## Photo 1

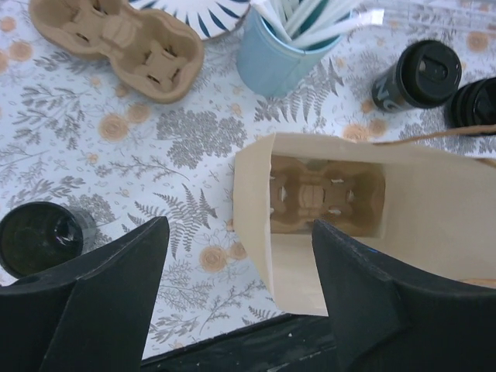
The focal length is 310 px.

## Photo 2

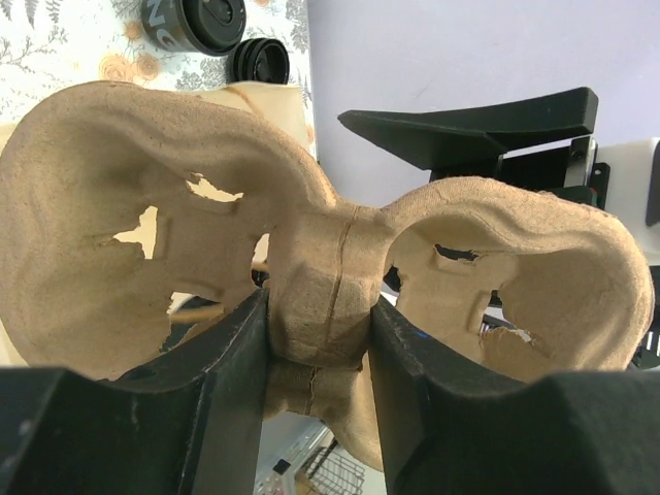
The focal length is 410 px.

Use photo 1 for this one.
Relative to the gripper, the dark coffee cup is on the right.
